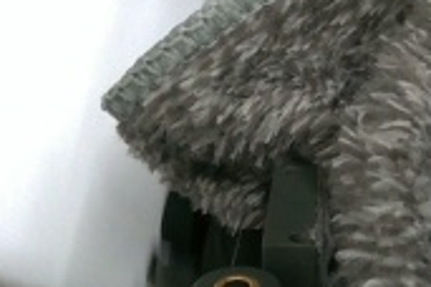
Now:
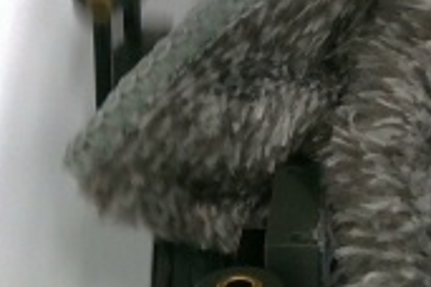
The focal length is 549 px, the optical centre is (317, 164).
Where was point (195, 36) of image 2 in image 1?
moved
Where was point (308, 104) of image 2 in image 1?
moved
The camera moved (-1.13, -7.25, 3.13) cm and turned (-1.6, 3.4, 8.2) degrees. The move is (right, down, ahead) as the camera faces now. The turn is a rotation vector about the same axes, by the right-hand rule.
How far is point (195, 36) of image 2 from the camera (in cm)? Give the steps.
Same point in image 1: it moved, so can't triangulate
Depth by eye ≈ 8.4 cm
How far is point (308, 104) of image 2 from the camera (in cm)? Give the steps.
Same point in image 1: it moved, so can't triangulate
Depth by eye ≈ 8.4 cm
